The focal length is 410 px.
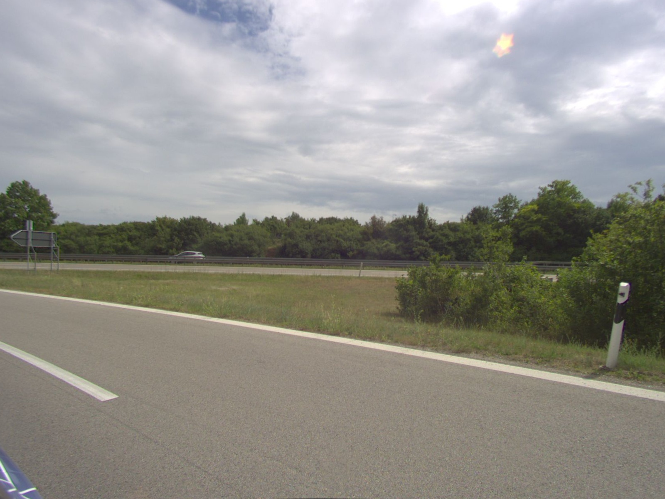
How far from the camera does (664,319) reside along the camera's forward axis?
9.69m

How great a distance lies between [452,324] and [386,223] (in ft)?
170

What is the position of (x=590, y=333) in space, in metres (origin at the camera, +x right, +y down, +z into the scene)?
(6.52, 2.06, 10.66)

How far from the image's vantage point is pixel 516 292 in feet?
50.7

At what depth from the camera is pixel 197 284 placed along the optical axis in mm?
24206

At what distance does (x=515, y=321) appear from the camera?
1376cm

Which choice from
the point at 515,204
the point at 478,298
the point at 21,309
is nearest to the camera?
the point at 21,309

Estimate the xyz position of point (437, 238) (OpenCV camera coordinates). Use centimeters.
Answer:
(1483, -151, 5930)

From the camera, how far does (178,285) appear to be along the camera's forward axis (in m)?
22.9

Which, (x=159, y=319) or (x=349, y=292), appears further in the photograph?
(x=349, y=292)

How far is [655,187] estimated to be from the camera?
39.8ft

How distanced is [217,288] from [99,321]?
40.2 ft

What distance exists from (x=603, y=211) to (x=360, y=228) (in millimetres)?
33195

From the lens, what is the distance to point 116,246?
6073cm

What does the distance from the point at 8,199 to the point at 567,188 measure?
84.4 metres

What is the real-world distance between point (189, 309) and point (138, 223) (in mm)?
65835

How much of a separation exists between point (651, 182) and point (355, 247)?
4942 cm

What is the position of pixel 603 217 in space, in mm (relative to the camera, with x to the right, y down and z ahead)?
(36205, -4128, 56346)

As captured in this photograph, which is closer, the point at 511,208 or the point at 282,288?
the point at 282,288

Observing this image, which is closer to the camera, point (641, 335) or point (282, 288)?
point (641, 335)

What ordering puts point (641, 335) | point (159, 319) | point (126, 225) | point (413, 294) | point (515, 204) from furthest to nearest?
point (126, 225) > point (515, 204) > point (413, 294) > point (641, 335) > point (159, 319)

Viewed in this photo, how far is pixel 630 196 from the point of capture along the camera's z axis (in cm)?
1235

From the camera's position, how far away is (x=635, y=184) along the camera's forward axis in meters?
12.4
